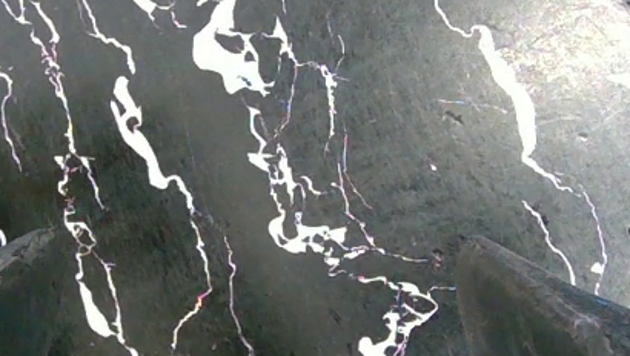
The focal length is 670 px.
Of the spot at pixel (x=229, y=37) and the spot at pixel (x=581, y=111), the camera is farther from the spot at pixel (x=229, y=37).
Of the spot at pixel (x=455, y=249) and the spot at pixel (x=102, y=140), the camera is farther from the spot at pixel (x=102, y=140).
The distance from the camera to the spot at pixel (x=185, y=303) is 27.8 cm.
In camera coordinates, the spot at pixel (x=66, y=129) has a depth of 29.2 cm.
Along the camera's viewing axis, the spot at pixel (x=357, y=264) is 25.4 cm out.
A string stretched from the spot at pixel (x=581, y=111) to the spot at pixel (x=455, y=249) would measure 6.4 cm.
